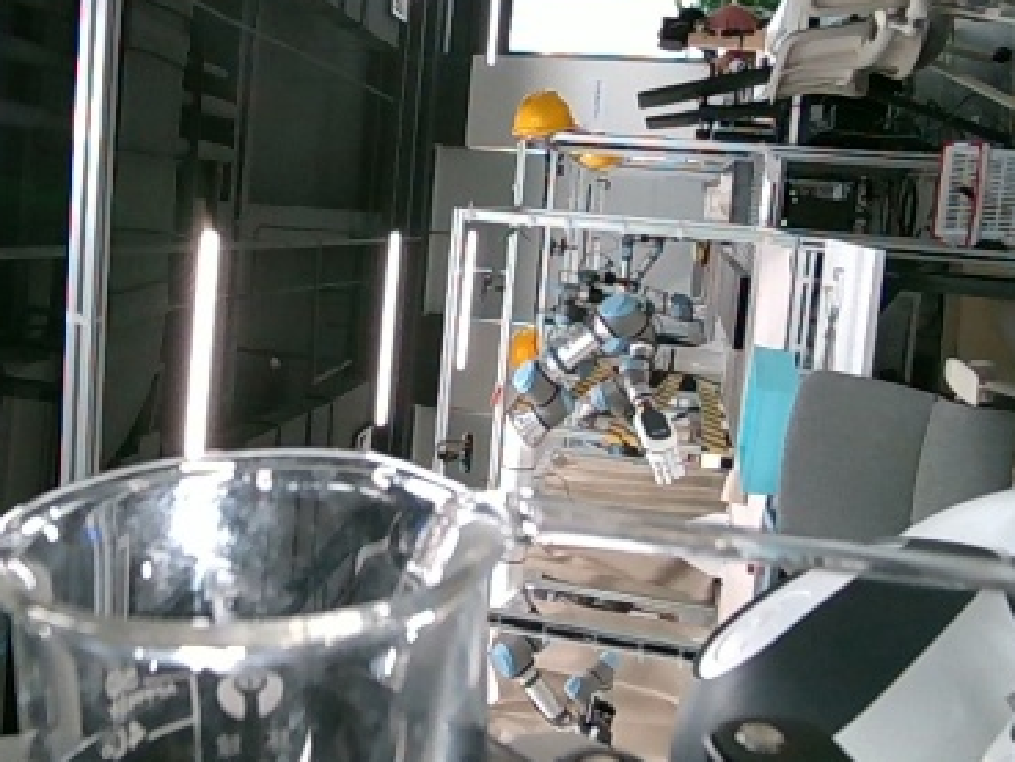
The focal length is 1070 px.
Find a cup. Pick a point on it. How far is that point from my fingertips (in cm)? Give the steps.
Where the fingertips would meet: pixel (301, 664), depth ~ 16.4 cm
Cup: pixel (251, 628), depth ~ 9.3 cm
Ahead = object depth - fingertip depth = 9.3 - 16.4 = -7.1 cm
Right of the fingertips ~ 0.0 cm
Down from the fingertips ~ -2.9 cm
Total distance = sqrt(ahead**2 + right**2 + down**2) = sqrt((-7.1)**2 + 0.0**2 + (-2.9)**2) = 7.7 cm
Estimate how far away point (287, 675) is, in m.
0.09
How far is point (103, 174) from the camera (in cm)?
138.9
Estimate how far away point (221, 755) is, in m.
0.09
